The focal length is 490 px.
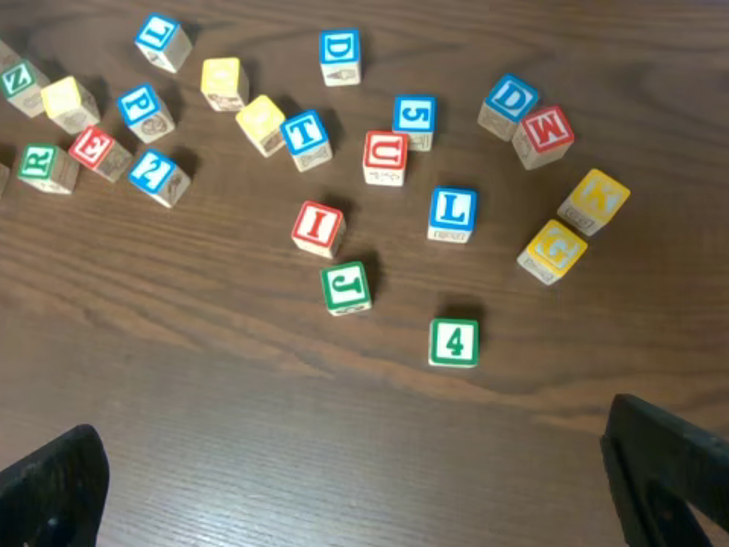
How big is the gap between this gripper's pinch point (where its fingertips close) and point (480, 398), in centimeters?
27.4

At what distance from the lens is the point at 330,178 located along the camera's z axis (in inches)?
15.46

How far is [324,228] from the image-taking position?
0.352m

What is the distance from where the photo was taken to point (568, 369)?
0.350 meters

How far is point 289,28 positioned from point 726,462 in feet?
1.460

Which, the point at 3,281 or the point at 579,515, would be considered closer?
the point at 579,515

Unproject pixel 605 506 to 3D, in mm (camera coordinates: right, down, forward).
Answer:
(157, 153, 330)

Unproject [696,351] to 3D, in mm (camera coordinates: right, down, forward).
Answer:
(227, 53, 348)

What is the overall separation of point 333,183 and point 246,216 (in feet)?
0.243

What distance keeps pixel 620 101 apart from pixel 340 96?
22.0 centimetres

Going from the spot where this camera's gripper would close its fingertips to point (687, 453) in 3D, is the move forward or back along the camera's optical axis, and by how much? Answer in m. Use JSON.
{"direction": "back", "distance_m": 0.020}

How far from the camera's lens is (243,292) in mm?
377

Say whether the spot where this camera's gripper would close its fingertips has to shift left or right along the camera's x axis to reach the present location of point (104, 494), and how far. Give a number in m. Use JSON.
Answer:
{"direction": "left", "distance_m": 0.046}

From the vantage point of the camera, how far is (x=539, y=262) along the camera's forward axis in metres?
0.340

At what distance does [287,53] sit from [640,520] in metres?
0.422

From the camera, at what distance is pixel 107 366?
0.371 meters

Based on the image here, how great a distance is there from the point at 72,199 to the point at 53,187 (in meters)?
0.017

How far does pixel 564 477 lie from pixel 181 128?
1.301 ft

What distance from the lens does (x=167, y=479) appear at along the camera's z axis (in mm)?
350

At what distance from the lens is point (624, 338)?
353mm

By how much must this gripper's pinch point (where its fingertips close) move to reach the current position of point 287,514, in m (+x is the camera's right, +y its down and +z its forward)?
(-0.048, 0.133, 0.245)

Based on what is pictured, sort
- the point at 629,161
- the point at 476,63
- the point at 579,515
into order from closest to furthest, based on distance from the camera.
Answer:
the point at 579,515 < the point at 629,161 < the point at 476,63

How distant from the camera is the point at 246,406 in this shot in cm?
35.8

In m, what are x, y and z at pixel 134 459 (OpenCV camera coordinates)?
(-0.170, 0.137, 0.354)

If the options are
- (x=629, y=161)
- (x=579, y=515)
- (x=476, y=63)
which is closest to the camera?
(x=579, y=515)

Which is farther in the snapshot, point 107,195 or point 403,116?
point 107,195
